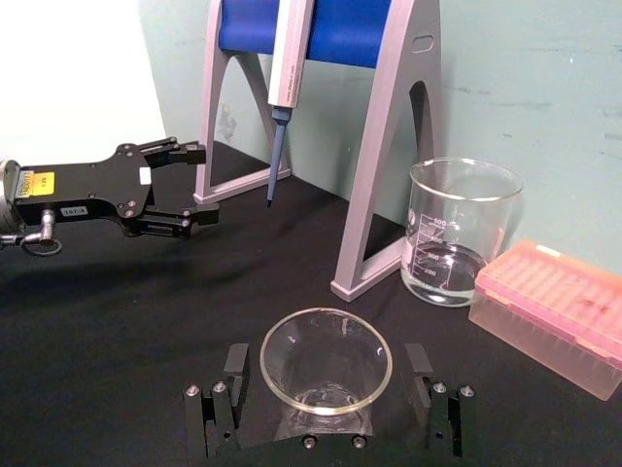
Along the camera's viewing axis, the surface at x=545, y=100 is 32 centimeters out.
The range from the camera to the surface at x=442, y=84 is 39 centimeters.
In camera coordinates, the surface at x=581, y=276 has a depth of 32 centimeters.
